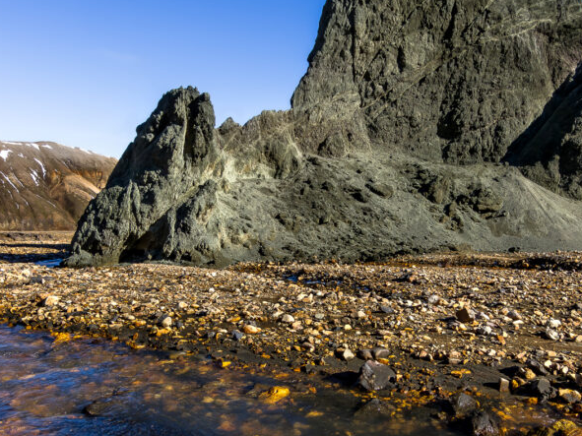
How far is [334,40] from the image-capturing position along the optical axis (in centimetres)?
3900

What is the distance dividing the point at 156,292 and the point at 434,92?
33.8m

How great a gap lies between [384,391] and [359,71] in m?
36.3

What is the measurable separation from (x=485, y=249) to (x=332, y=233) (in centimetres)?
1107

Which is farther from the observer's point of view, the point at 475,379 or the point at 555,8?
the point at 555,8

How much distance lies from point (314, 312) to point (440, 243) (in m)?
20.6

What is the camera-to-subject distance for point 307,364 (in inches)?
308

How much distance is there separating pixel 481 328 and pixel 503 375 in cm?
227

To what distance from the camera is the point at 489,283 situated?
15070mm

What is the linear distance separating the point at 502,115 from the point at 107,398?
1662 inches

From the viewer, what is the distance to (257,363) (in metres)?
8.06

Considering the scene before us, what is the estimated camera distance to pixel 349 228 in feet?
93.6

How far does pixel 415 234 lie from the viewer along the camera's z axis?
29.5m

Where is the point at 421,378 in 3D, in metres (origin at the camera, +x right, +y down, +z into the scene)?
(2.08, 2.53, 7.08)

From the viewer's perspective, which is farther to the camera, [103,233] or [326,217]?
[326,217]

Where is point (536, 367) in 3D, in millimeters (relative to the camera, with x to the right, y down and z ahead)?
(3928, 2390, 7067)

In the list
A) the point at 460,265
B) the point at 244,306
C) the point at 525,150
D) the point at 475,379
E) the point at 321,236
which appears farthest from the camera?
the point at 525,150

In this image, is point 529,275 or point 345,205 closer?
point 529,275

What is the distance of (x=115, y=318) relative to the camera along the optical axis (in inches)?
435

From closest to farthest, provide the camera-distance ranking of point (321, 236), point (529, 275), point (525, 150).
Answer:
1. point (529, 275)
2. point (321, 236)
3. point (525, 150)

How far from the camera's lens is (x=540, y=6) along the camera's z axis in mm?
44615

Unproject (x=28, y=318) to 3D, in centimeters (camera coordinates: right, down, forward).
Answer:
(-613, 238, 1128)

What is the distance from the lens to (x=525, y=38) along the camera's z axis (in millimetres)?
42486
